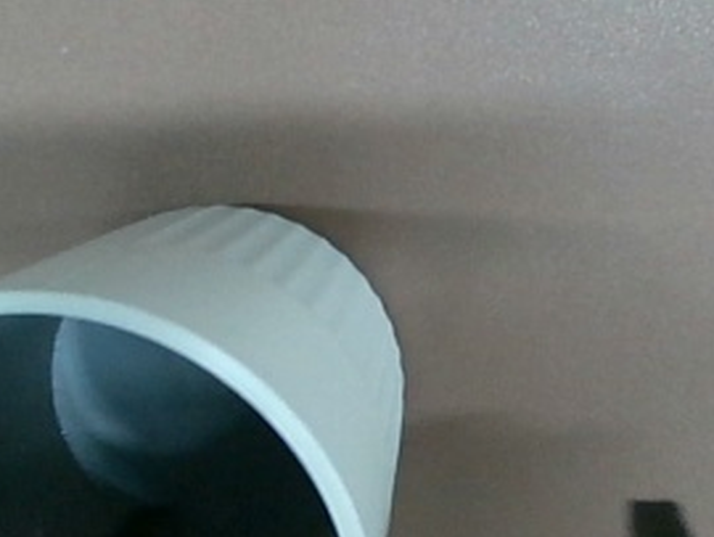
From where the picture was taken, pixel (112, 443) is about 22.4 centimetres away.
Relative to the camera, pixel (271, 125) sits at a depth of 20.9 centimetres.
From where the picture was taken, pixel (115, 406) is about 22.2 centimetres away.
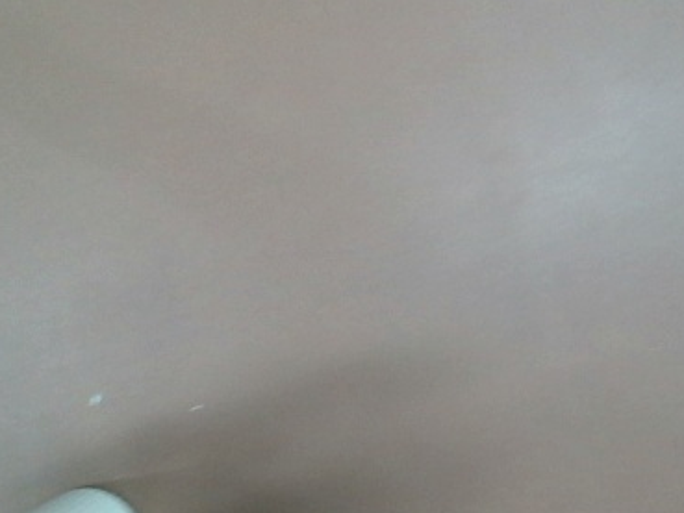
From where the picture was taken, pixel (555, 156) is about 47.4 centimetres away.
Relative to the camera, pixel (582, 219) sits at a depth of 47.2 centimetres.
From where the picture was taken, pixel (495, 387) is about 48.0 centimetres away.
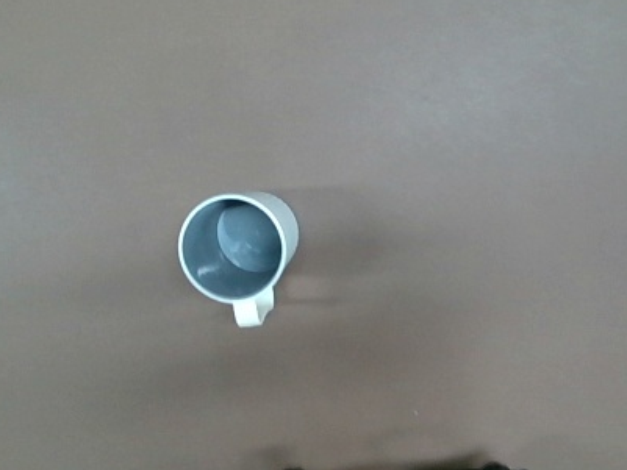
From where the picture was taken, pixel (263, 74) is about 53.1 centimetres away.
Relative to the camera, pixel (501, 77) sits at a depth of 50.5 centimetres.
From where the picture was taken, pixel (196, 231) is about 50.2 centimetres away.
